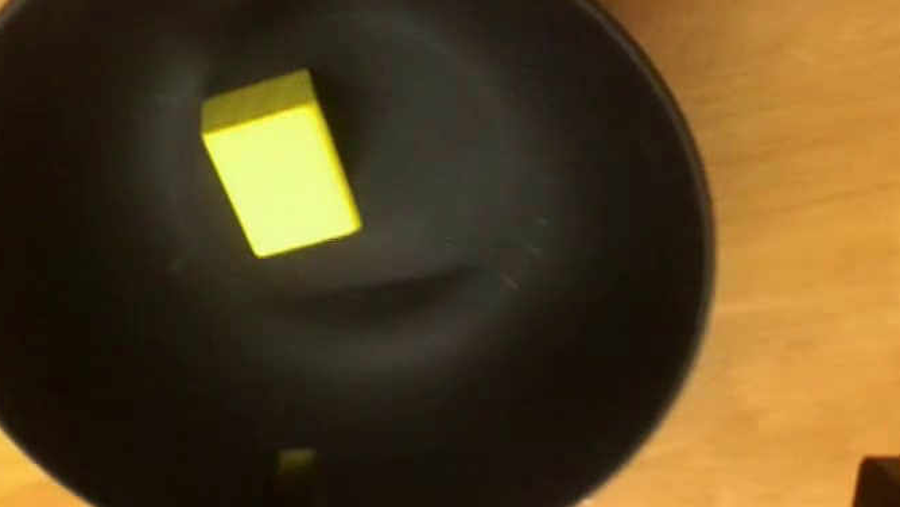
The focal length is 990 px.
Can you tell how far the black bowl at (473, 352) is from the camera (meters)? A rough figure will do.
0.29 meters
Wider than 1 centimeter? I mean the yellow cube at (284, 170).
yes
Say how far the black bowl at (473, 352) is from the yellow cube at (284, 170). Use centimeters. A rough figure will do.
8 centimeters
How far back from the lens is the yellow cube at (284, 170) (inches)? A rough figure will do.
9 inches
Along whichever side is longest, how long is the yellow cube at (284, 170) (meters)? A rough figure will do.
0.04 meters
